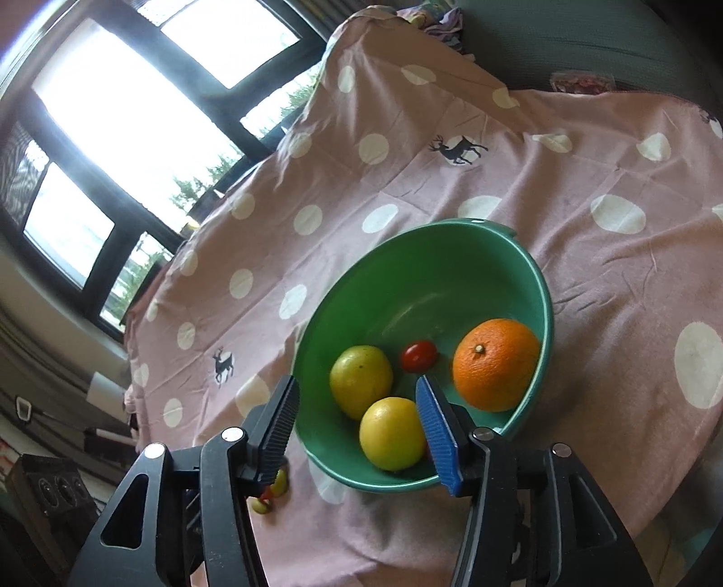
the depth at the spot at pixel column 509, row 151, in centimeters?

34.4 centimeters

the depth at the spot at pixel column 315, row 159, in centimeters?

54.3 centimeters

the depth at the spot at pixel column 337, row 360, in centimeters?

24.1 centimeters

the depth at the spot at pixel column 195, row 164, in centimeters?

103.2 centimeters

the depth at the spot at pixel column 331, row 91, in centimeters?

50.2 centimeters

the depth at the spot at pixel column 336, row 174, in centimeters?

53.3 centimeters

